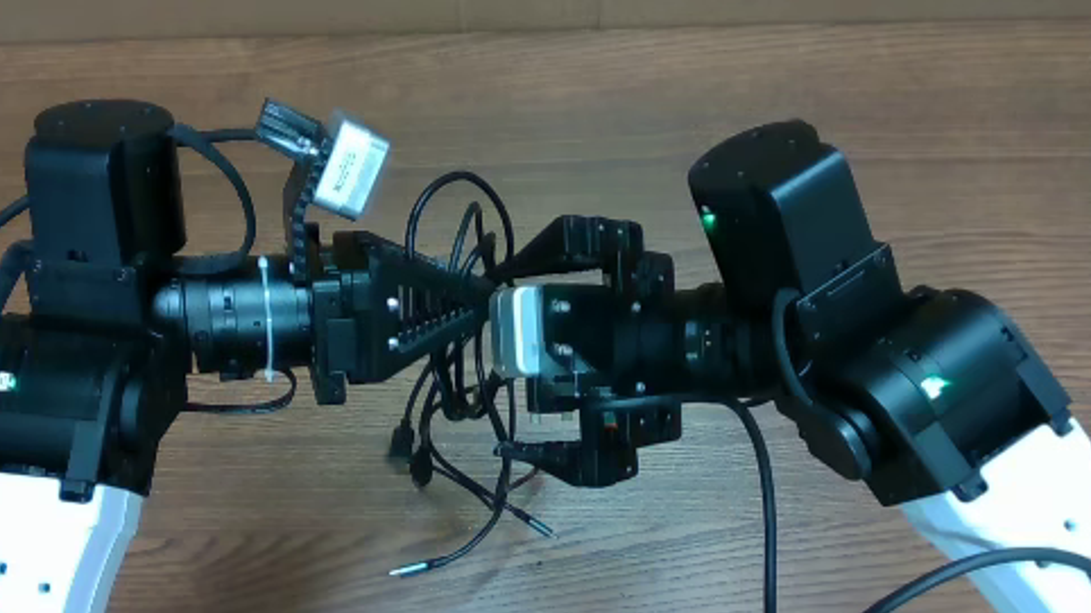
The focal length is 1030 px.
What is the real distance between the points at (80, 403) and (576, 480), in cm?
24.3
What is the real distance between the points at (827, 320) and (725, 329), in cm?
6.3
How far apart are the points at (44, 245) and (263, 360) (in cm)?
11.1
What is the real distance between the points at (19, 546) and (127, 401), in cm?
6.8
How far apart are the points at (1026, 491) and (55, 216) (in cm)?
40.3
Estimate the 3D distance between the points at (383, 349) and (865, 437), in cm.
23.4
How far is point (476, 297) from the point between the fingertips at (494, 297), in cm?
1.3
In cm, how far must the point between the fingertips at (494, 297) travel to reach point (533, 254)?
3.1
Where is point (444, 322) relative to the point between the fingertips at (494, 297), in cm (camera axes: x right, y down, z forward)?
-2.5, 1.4, -1.2
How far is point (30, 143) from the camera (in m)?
0.42
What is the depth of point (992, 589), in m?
0.42
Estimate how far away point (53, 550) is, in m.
0.40
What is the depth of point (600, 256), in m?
0.52
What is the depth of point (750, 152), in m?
0.45
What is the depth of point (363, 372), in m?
0.52
